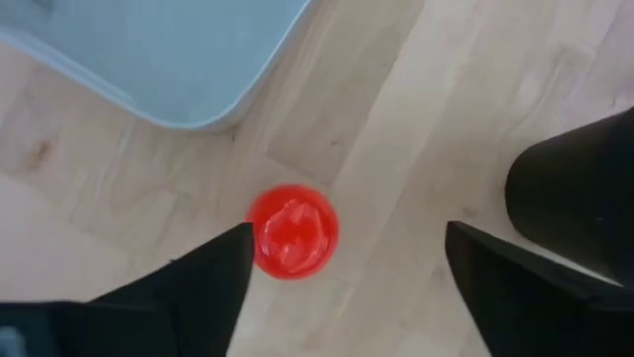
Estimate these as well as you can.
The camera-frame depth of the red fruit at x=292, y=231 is 16.7 cm.
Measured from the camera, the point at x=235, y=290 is 8.8 cm away.
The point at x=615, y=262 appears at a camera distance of 15.4 cm.
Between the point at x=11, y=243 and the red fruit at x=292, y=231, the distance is 15.7 cm.
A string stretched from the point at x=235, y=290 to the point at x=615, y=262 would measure 18.0 cm.
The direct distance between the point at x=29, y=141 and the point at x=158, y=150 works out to 6.9 cm.
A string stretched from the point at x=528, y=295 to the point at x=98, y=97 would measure 21.9 cm.
